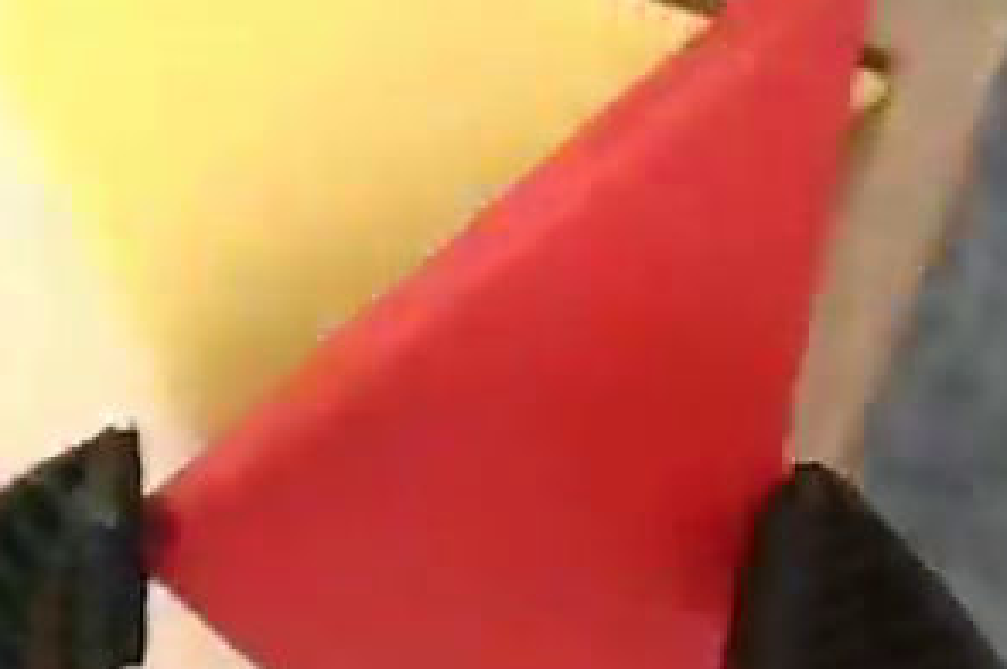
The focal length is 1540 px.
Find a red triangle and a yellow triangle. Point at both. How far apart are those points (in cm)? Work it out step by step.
Red triangle: pixel (472, 537), depth ≈ 12.5 cm
Yellow triangle: pixel (274, 76), depth ≈ 13.1 cm
Offset in the image plane ≈ 4.1 cm
Depth offset = 13.1 − 12.5 = 0.6 cm
Total distance = √(offset in the image plane² + depth offset²) = √(4.1² + 0.6²) = 4.1 cm
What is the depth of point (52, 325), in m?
0.141
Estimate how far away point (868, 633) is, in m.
0.103
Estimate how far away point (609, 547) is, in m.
0.126
